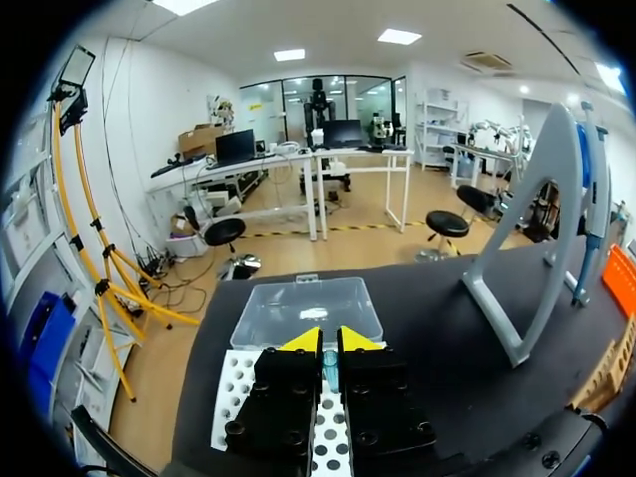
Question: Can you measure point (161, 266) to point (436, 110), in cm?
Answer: 535.4 centimeters

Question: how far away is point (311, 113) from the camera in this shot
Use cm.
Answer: 254.7 centimeters

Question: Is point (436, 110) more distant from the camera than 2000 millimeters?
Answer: Yes

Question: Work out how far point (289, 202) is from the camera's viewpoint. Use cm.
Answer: 276.0 centimeters

